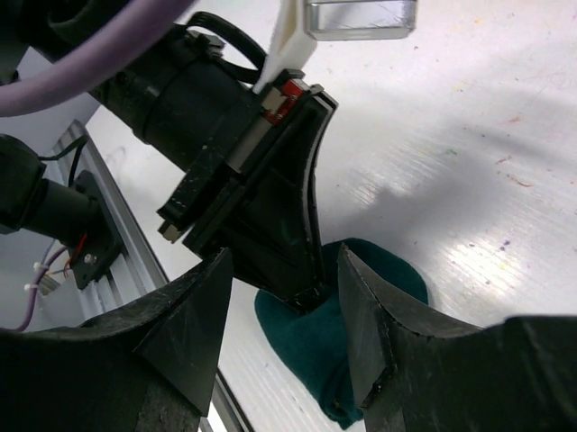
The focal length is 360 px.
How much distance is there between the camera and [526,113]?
0.208 meters

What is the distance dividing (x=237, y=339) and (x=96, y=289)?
0.688 feet

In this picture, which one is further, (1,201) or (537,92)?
(1,201)

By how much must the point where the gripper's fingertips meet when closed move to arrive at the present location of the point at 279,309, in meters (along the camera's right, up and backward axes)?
(-0.004, -0.038, -0.061)

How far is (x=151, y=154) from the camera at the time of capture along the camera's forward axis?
441 millimetres

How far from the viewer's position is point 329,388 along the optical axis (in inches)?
6.42

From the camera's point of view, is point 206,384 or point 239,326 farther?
point 239,326

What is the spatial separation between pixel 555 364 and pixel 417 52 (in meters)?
0.288

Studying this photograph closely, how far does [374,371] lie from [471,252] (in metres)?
0.142

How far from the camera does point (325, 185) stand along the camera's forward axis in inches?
10.57

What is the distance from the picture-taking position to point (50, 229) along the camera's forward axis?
397 millimetres

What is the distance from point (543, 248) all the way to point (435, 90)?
0.431 feet

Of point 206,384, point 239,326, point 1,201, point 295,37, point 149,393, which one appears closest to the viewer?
point 149,393

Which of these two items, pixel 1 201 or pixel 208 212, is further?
pixel 1 201

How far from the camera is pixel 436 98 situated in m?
0.247

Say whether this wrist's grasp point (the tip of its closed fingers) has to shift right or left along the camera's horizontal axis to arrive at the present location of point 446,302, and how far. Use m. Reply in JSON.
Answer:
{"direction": "right", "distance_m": 0.087}

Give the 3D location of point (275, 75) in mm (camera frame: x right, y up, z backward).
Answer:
(-9, 59, -148)

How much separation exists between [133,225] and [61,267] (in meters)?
0.137

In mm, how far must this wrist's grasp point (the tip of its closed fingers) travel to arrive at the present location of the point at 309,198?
50

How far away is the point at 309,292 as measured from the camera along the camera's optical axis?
7.85 inches

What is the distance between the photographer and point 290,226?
18.2 cm

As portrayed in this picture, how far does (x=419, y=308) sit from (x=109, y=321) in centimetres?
7.1

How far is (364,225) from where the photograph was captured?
9.34 inches

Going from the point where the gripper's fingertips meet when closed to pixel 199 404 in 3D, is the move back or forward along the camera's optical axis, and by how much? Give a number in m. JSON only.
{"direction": "back", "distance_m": 0.047}

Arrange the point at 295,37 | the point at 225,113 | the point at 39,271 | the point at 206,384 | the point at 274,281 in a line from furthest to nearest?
the point at 39,271 → the point at 274,281 → the point at 225,113 → the point at 295,37 → the point at 206,384

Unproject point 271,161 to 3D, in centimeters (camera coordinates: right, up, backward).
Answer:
(-1.1, 2.4, -16.2)

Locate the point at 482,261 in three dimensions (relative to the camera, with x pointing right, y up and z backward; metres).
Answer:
(0.100, -0.025, -0.189)
